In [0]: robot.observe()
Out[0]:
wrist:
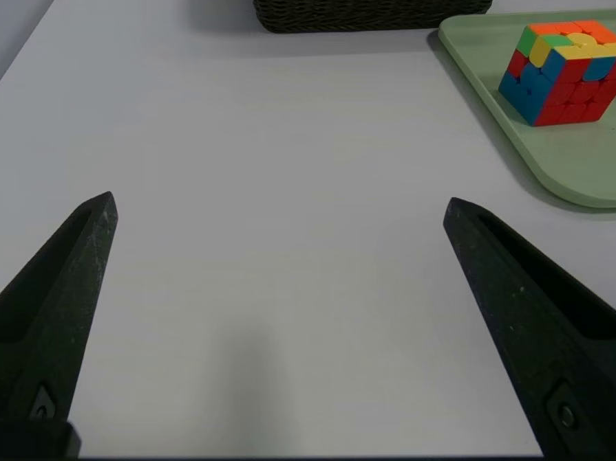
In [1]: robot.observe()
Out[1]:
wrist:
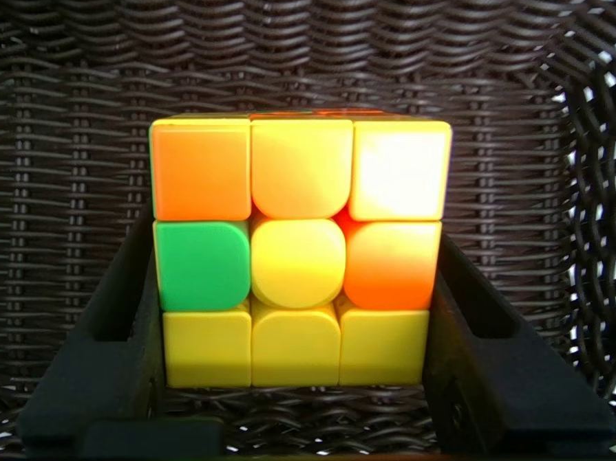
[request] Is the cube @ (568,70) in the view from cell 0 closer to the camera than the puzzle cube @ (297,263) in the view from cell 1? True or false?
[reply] False.
